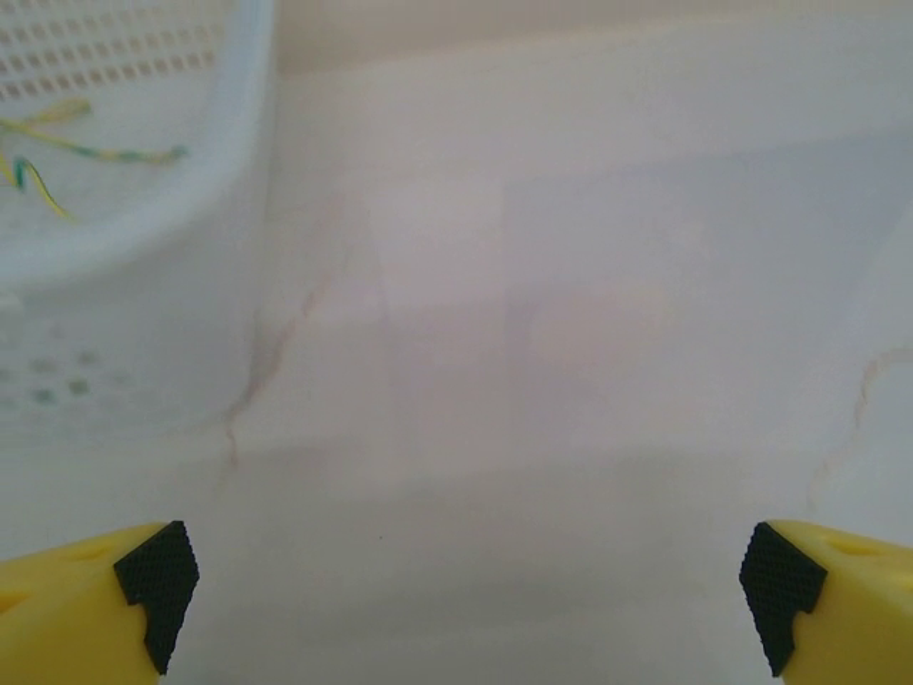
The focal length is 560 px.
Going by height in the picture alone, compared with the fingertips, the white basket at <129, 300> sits higher.
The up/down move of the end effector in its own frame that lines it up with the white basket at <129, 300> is 2.6 centimeters up.
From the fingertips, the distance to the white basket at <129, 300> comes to 9.4 centimeters.
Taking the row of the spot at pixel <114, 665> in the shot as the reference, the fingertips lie above it.
